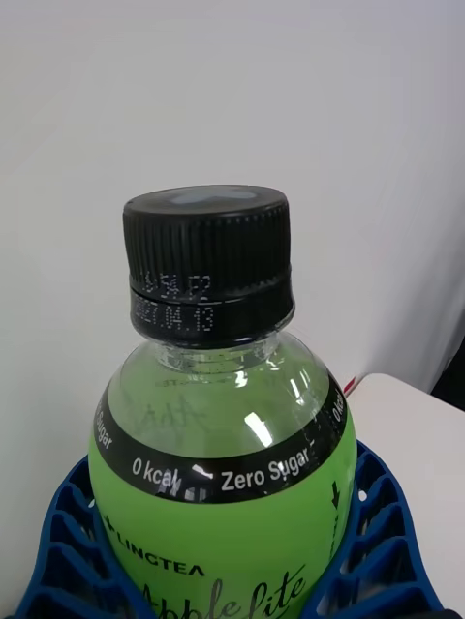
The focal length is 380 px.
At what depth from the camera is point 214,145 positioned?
10.24 inches

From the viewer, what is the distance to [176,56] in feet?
0.72

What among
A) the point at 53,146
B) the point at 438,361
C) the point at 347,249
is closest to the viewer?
the point at 53,146

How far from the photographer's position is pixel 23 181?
0.616 ft

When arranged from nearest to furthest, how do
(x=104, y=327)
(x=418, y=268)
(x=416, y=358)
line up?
(x=104, y=327), (x=418, y=268), (x=416, y=358)

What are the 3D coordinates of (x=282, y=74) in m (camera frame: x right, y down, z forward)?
(0.038, -0.176, 0.280)

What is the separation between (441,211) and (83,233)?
22.66 inches

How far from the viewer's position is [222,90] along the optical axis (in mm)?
249

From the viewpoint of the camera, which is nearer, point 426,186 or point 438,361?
point 426,186

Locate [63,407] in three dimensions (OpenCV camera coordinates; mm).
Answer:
(-109, 63, 247)

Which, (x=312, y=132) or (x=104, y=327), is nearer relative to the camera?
(x=104, y=327)

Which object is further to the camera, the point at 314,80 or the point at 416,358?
the point at 416,358

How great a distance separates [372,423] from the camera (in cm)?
64.1

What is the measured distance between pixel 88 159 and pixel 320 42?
0.704ft

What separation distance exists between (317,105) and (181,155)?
149mm

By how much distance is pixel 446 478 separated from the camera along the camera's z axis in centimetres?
55.6

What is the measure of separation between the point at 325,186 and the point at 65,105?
252 mm

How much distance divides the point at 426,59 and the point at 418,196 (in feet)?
0.56

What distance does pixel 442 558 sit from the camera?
1.546ft

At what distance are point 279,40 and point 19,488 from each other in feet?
1.16

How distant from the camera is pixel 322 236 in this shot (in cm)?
39.8

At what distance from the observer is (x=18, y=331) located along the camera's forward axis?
212 mm

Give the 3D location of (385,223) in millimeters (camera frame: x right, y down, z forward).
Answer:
(197, -113, 487)
